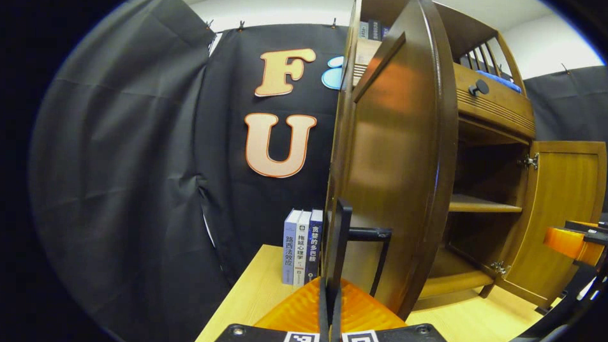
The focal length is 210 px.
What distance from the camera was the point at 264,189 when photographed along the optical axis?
62.3cm

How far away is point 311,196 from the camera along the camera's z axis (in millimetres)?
607

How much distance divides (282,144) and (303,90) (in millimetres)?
205

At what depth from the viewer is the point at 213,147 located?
63.7 cm

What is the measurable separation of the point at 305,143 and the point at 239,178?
0.802 ft

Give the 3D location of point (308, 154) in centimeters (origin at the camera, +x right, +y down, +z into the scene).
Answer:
(1.3, -5.7, 60.2)

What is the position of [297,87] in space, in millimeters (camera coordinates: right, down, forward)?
(-27, -300, 597)

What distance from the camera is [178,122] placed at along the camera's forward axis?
611mm

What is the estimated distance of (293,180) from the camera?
24.09 inches

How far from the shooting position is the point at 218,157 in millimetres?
636

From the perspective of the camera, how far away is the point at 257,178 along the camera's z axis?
624mm

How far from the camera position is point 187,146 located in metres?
0.631

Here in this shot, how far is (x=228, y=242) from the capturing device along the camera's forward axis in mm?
643

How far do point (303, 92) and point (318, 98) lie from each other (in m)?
0.054

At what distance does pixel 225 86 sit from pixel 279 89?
0.673 ft

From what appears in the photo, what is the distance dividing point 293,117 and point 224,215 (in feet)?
1.407

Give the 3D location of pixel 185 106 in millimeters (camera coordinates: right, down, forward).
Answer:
(-442, -268, 624)

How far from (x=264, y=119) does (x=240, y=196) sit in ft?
0.937
